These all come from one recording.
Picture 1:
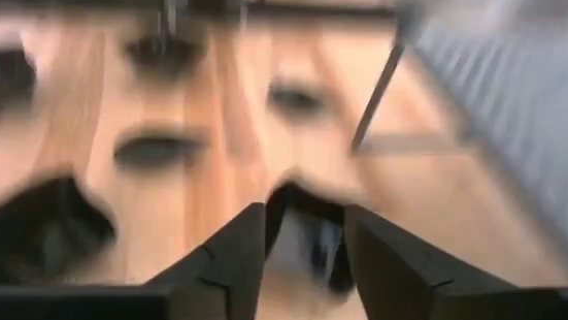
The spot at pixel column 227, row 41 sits 53 centimeters from the camera.
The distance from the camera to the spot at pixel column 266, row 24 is 58 centimeters.
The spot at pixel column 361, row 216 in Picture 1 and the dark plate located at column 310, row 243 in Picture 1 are 20 centimeters apart.
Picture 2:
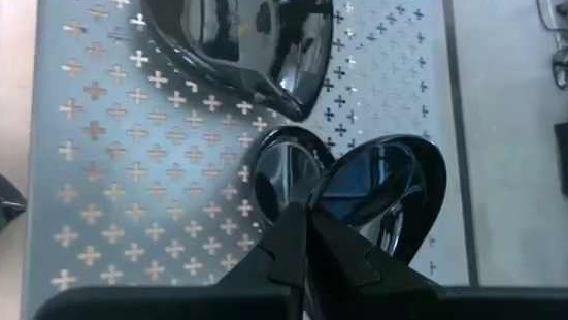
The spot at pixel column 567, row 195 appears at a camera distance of 222 centimeters.
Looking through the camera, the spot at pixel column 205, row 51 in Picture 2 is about 14 centimeters away.
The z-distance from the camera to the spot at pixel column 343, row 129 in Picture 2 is 19 centimeters.
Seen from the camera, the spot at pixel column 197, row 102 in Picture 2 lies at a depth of 15 centimeters.
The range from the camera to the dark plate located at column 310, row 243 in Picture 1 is 29 centimeters.
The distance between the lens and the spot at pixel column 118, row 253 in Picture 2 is 13 centimeters.
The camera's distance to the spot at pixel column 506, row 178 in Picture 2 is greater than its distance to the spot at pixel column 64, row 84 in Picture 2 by 190 centimeters.
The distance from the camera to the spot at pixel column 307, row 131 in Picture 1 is 41 centimeters.
